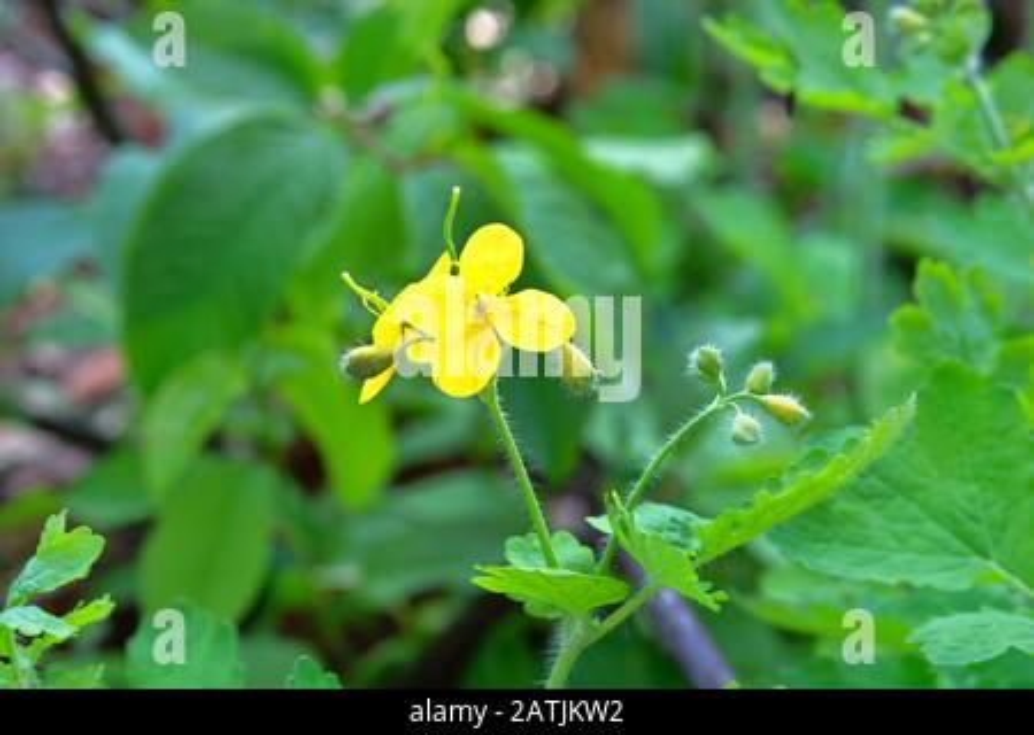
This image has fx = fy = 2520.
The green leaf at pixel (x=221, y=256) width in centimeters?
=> ~4 cm
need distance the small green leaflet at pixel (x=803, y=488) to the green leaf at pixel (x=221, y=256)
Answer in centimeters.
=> ~27 cm
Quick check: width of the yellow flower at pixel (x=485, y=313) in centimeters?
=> ~2 cm
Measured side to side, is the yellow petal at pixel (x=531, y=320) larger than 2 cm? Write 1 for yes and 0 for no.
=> 0
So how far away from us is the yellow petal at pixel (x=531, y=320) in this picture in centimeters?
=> ~32 cm
